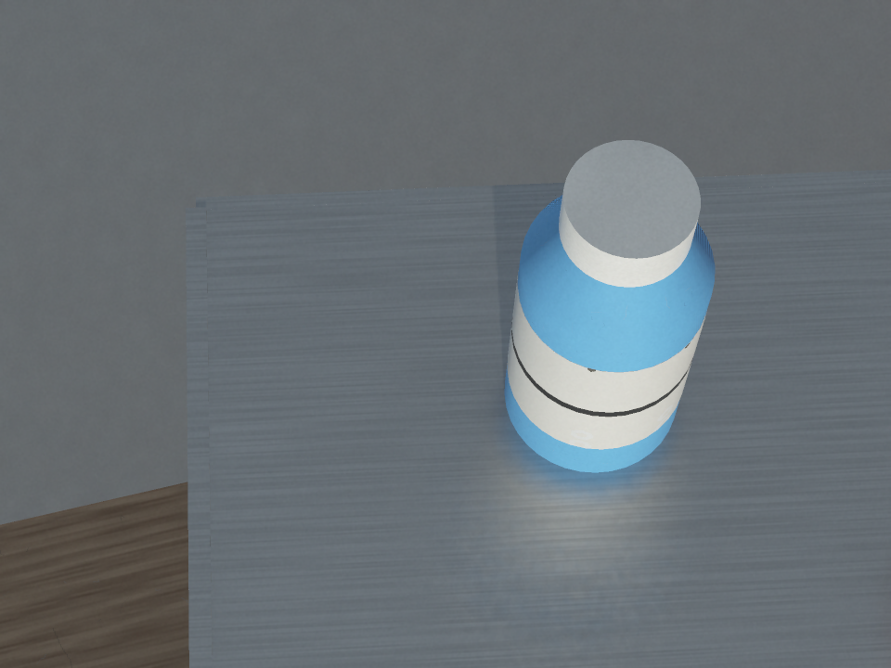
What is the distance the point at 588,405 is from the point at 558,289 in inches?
1.61

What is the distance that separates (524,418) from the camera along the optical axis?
1.709ft

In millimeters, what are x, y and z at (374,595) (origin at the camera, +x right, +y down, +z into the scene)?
(-18, 65, 511)

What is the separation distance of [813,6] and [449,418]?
1.49 meters

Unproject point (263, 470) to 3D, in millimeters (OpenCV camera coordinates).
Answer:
(-46, 35, 526)

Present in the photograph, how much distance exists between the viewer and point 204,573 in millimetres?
512

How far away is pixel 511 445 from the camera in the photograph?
1.741 ft

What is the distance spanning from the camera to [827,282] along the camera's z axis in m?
0.56

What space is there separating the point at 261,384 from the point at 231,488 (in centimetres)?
3.0

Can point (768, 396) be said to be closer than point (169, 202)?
Yes

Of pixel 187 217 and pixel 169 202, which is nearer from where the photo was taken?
pixel 187 217

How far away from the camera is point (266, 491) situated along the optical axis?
20.60 inches

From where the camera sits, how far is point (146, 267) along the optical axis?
5.905ft

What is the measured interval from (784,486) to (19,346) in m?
1.31

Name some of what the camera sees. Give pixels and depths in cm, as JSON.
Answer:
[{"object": "bottle", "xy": [609, 309], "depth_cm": 46.0}]

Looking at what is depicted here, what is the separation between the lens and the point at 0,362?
5.756 ft

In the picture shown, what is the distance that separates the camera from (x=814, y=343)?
21.52 inches
